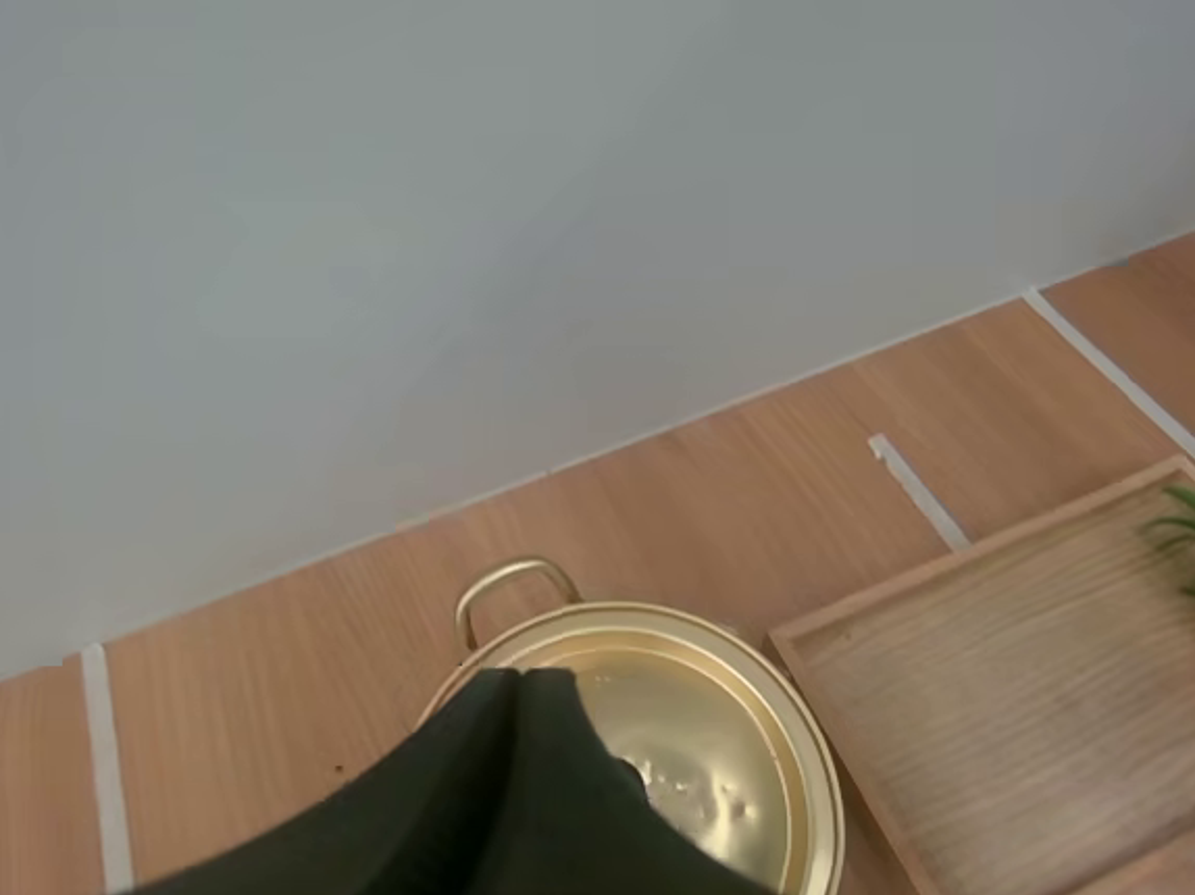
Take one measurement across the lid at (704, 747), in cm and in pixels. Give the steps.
True size ≈ 17.3 cm
Edges: (455, 611), (844, 824)
Apparent size = √((844 - 455)² + (824 - 611)²) = 443 px
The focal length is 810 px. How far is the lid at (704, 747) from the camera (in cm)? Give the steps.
Distance = focal length · true size / apparent size = 810 · 17.3 / 443 = 31.6 cm
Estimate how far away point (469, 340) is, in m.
0.363
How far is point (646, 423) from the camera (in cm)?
48.1
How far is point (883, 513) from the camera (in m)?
0.458
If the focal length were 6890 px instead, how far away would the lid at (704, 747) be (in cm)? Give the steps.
Distance = focal length · true size / apparent size = 6890 · 17.3 / 443 = 269.1 cm
